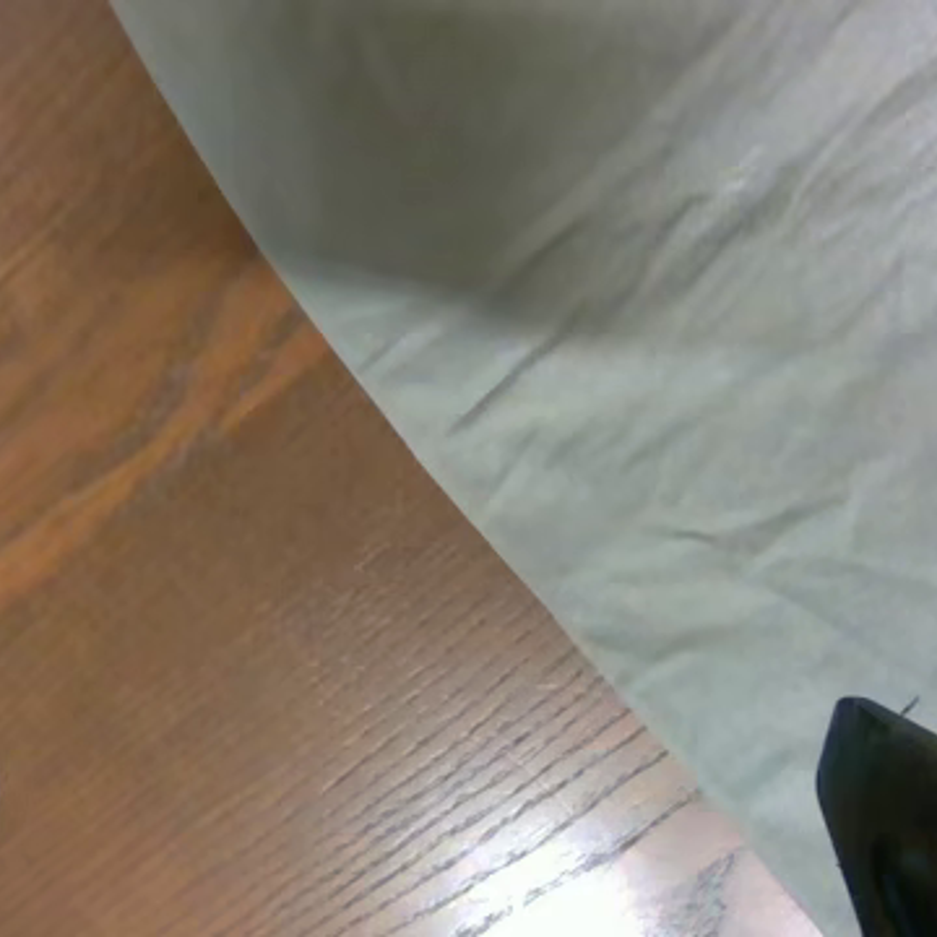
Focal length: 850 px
the grey cloth located at column 761, row 271 forward distance from tips along the tool axis	13.9cm.
required lateral move for the grey cloth located at column 761, row 271	Right.
